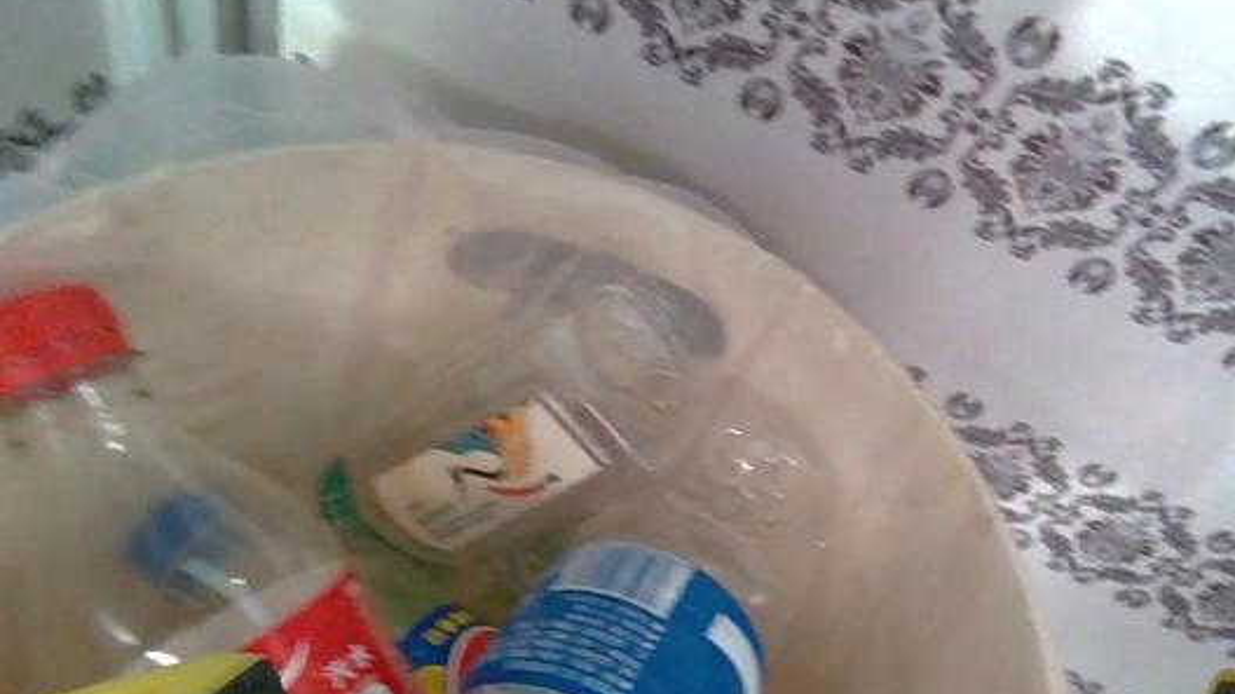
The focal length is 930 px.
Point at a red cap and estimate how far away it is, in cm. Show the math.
Position in the image: (59, 329)
Edge pixels: (36, 290), (66, 374)
Size in pixels = sqrt((66 - 36)**2 + (374 - 290)**2) = 89 px
Actual size ~ 1.9 cm
Distance from the camera = focal length * actual size / size in pixels = 930 * 1.9 / 89 = 19.9 cm
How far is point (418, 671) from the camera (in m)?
0.251
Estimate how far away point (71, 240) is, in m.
0.198
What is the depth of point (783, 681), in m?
0.317
